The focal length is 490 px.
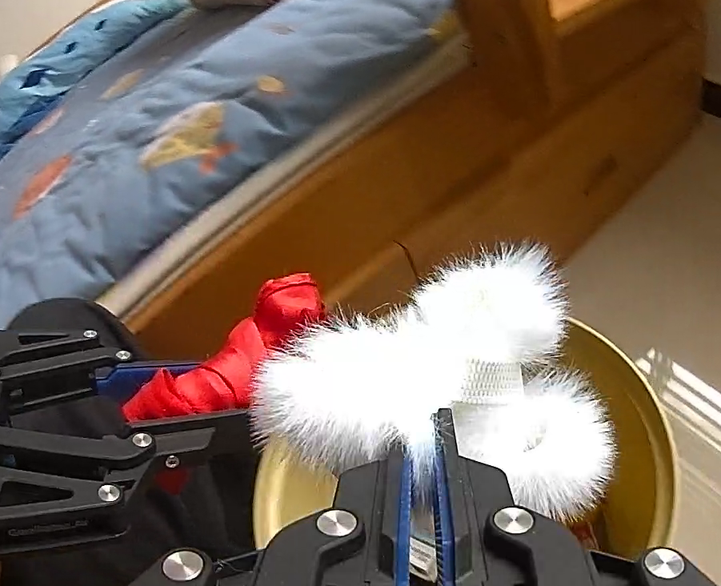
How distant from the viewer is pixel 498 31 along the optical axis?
1.309 ft

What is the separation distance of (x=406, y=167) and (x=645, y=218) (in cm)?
45.9

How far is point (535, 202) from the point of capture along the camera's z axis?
56.7 cm

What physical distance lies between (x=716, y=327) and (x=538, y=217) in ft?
0.951

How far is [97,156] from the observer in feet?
1.776

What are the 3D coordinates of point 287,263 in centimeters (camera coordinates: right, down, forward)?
(-6.6, -2.6, 44.0)

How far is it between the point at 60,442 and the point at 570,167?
607mm

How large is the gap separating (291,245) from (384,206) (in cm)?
9.9

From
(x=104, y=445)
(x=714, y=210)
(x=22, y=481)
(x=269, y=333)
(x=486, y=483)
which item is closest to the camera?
(x=486, y=483)

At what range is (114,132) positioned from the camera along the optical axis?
56.2 cm

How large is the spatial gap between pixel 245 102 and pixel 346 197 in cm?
14.1

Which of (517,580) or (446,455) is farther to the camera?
(446,455)

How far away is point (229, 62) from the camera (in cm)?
53.3

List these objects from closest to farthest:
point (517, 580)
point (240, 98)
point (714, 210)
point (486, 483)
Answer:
point (517, 580) < point (486, 483) < point (240, 98) < point (714, 210)

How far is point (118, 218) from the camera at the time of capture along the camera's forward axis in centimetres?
40.6

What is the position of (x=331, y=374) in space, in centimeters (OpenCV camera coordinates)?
(-0.8, 2.2, 13.0)

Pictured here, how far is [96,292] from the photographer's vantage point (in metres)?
0.393

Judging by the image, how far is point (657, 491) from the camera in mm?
234

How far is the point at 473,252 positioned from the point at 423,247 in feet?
0.257

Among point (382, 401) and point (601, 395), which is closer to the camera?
point (382, 401)

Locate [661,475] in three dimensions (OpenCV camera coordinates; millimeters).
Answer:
(176, 109, 237)

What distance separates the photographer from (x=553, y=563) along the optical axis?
0.063 meters

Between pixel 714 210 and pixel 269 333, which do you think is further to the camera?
pixel 714 210
